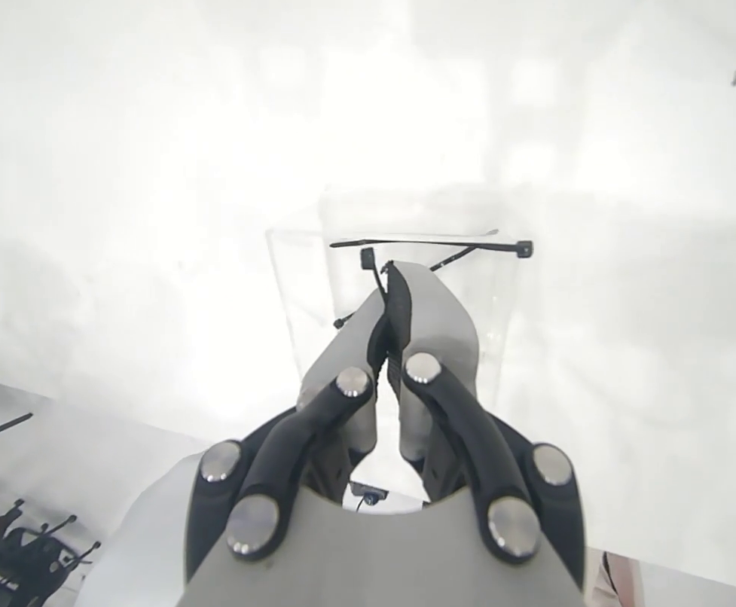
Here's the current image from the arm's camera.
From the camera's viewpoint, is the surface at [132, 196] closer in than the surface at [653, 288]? no
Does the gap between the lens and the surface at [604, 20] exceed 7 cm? yes
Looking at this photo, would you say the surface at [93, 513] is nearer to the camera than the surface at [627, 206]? no
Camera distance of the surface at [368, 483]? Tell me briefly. The distance from the camera to the surface at [368, 483] is 27.3 cm.
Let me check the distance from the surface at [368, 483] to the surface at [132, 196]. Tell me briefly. Straight-line distance, the surface at [368, 483] to the surface at [132, 196]: 25.1 cm.
